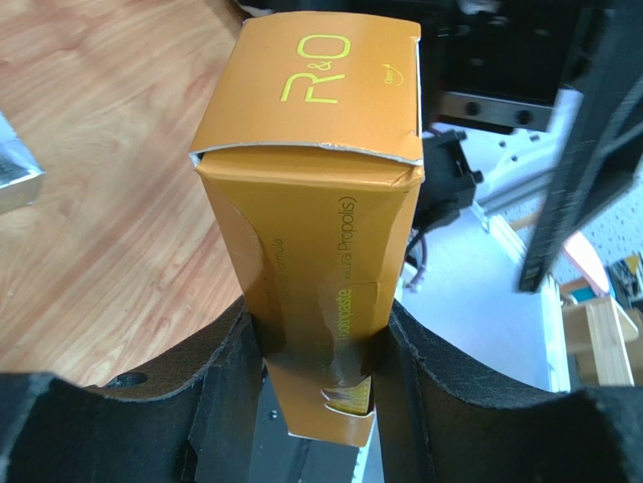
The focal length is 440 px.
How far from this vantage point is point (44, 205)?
296mm

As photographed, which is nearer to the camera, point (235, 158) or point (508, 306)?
point (235, 158)

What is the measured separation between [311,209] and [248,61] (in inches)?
1.22

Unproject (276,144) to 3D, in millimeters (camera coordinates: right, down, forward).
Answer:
(-7, -15, 68)

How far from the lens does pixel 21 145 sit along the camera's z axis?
0.855 feet

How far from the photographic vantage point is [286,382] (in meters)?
0.138

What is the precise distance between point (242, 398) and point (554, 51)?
0.158 meters

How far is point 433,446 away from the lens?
6.7cm

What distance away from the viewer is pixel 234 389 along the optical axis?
8.7 cm

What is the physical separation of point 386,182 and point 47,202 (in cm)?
30.5

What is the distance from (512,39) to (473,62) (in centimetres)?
1.5

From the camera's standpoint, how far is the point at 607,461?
0.107ft

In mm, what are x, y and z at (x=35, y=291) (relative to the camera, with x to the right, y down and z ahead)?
(-181, 32, 272)

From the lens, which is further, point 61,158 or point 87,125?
point 87,125

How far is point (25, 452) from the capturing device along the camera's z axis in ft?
0.100

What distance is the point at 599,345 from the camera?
1.074 meters

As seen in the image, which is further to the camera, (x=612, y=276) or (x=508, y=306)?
(x=612, y=276)

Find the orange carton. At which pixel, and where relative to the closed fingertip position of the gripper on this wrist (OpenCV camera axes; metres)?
[314,231], offset (0.000, -0.022, -0.071)
